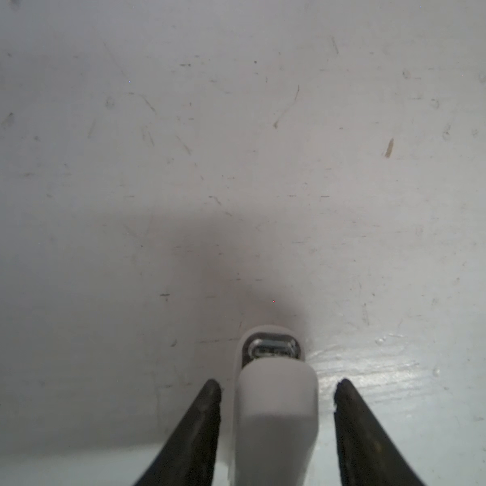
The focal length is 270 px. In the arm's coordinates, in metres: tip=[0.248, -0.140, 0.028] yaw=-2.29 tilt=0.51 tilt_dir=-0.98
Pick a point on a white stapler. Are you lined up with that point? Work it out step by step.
White stapler: pixel (274, 412)
Going straight down, the gripper lands at: (274, 395)
Offset right in the picture ~ -0.002 m
Offset up in the picture ~ 0.006 m, after correcting for the viewing angle (in raw pixels, the point is below the landing spot)
Picture right, in the arm's axes = (cos(yaw), sin(yaw)) = (cos(-2.29), sin(-2.29)) = (-0.659, -0.752)
Picture up, in the arm's axes = (-sin(yaw), cos(yaw)) = (0.752, -0.659)
Move = offset right * picture right + offset up * picture up = -0.002 * (-0.659, -0.752) + 0.006 * (0.752, -0.659) = (0.006, -0.002) m
New position = tip + move = (0.248, -0.140) + (0.006, -0.002) = (0.254, -0.142) m
Distance to move = sqrt(0.006**2 + (-0.002)**2) = 0.006 m
Lined up (within 0.02 m)? 0.006 < 0.02, so yes
